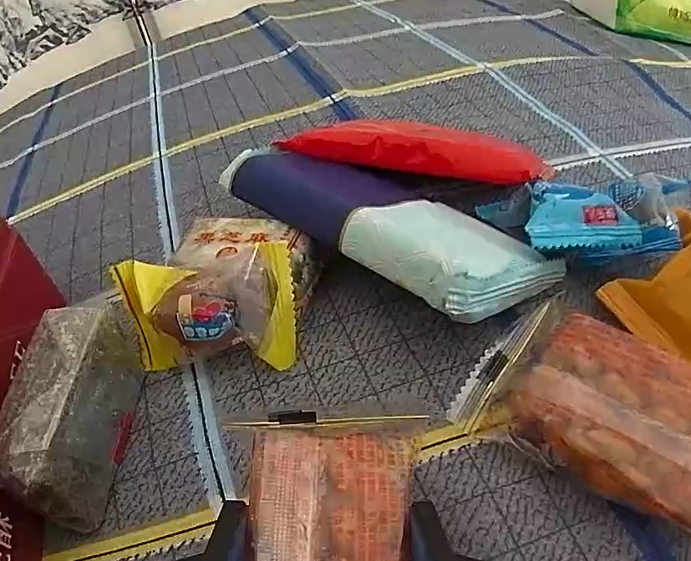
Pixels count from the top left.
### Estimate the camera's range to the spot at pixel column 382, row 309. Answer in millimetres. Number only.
175

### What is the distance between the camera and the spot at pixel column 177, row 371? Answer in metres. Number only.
0.168

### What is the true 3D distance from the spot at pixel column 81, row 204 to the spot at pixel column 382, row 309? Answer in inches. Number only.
7.4

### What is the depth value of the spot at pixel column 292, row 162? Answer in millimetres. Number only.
194

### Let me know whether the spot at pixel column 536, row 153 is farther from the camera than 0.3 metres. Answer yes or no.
No

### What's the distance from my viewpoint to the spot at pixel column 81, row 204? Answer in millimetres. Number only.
260

